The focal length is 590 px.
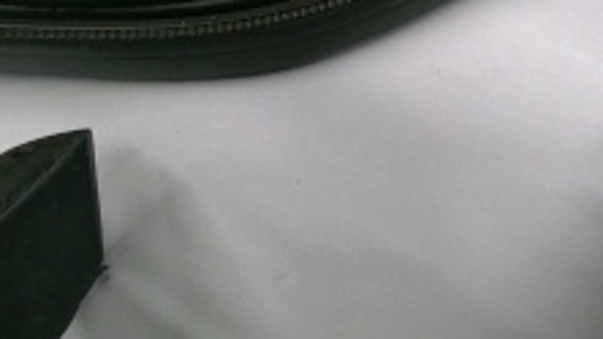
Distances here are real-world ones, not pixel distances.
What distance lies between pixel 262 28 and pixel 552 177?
0.245 feet

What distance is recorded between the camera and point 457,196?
0.135 meters

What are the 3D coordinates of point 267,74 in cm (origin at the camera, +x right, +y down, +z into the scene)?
(-0.8, -2.4, 14.7)

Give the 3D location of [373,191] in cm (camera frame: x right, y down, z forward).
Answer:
(1.7, 0.5, 13.7)

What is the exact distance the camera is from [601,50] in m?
0.144

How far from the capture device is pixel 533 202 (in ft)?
0.440

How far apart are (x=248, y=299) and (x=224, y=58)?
0.178 ft

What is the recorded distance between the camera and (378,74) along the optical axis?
146mm

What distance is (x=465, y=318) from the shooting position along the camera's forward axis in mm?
128

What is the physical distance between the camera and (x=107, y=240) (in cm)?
13.7

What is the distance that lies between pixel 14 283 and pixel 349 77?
0.093 meters

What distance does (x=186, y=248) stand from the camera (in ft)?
0.445

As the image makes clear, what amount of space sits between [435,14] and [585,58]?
3.9cm

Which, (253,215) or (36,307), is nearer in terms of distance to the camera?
(36,307)

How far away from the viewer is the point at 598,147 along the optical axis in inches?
5.39

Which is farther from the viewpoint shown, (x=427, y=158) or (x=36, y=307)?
(x=427, y=158)

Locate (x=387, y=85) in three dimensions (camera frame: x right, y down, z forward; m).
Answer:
(0.021, -0.021, 0.144)

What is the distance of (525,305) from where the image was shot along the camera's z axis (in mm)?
128

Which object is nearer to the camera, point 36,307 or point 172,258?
point 36,307

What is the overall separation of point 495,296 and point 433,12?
72 mm

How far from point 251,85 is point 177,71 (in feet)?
0.062
